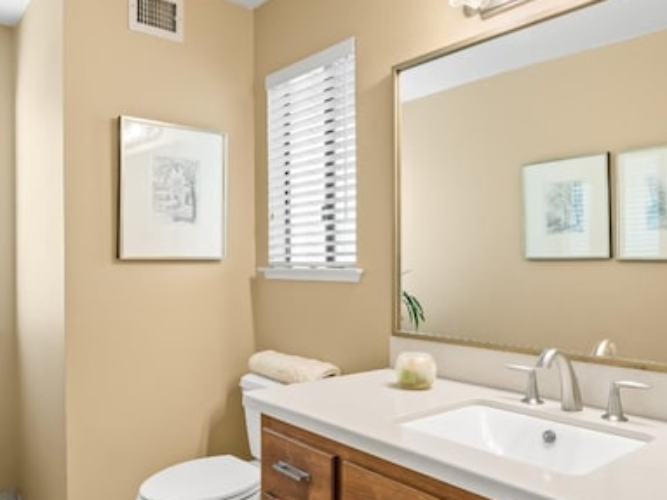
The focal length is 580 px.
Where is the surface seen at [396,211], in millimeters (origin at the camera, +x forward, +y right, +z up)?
(2118, 217, 136)

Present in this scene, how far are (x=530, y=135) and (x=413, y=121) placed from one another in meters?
0.45

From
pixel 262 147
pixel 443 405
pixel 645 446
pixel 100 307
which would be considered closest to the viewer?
pixel 645 446

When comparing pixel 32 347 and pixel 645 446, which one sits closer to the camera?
pixel 645 446

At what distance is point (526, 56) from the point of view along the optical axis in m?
1.77

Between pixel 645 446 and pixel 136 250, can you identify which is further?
pixel 136 250

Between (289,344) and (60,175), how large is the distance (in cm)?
122

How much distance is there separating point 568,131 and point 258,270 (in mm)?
1589

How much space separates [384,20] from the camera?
2.19 metres

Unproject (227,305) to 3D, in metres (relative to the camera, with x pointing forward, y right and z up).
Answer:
(2.75, -0.52, -0.27)

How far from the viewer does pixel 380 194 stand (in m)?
2.21

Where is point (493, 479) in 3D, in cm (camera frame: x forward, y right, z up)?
(106, 28, -41)

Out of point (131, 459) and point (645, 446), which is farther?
point (131, 459)

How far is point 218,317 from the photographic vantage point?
8.91 feet

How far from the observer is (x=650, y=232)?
4.95 ft

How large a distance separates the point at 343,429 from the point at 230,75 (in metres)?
1.96

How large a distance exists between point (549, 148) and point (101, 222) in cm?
171

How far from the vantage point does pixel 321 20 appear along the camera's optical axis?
8.09 ft

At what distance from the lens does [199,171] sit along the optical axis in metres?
2.63

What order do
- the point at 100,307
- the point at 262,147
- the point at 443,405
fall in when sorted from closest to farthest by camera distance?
1. the point at 443,405
2. the point at 100,307
3. the point at 262,147

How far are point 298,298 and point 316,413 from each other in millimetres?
1124

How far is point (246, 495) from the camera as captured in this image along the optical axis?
2.05 m

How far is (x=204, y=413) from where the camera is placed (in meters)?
2.67
